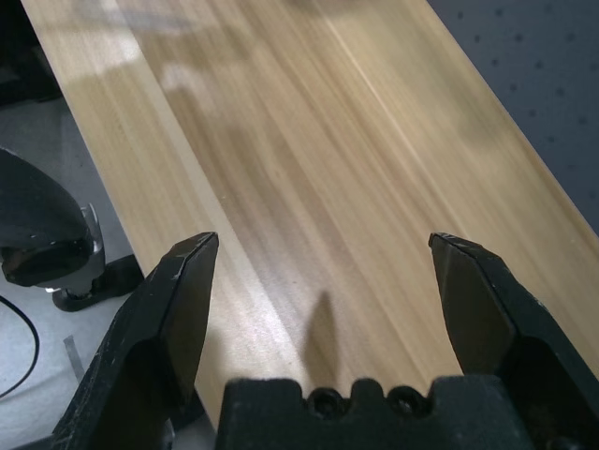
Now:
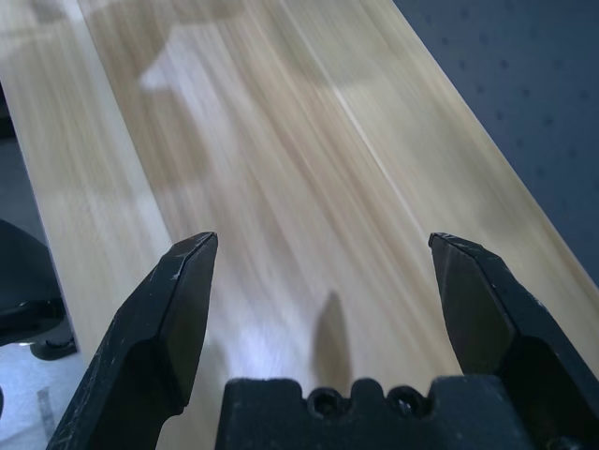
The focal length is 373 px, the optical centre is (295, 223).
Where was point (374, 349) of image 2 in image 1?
[368, 235]
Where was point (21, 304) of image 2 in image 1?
[52, 242]
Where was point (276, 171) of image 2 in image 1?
[279, 93]
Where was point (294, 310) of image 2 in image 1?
[300, 206]
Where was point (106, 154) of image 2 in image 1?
[131, 81]
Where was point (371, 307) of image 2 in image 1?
[364, 203]
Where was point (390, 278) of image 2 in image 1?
[380, 181]
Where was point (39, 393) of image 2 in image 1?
[65, 341]
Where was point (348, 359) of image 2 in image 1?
[346, 243]
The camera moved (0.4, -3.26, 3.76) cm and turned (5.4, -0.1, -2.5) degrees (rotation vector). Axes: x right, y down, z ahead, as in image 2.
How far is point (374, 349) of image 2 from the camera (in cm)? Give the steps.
Same point in image 1: (368, 235)
Lens distortion: small
Without the rotation = (368, 235) rotated by (-5.4, 0.1, 2.5) degrees = (368, 274)
Shift in y = 274 - 349 = -75 px
Pixels from centre = 274 - 223 = 51 px
Depth = (focal length * move down - pixels from centre * move ahead) / shift = (373 * (-3.26) - 51 * 3.76) / (-75) = (-1215.98 - 191.76) / (-75) = -1407.74 / (-75) = 18.8 cm
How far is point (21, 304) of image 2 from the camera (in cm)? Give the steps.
Same point in image 1: (52, 242)
Lens distortion: small
Without the rotation = (52, 242) rotated by (-5.4, 0.1, 2.5) degrees = (50, 267)
Shift in y = 267 - 304 = -37 px
Pixels from centre = 267 - 223 = 44 px
Depth = (focal length * move down - pixels from centre * move ahead) / shift = (373 * (-3.26) - 44 * 3.76) / (-37) = (-1215.98 - 165.44) / (-37) = -1381.42 / (-37) = 37.3 cm
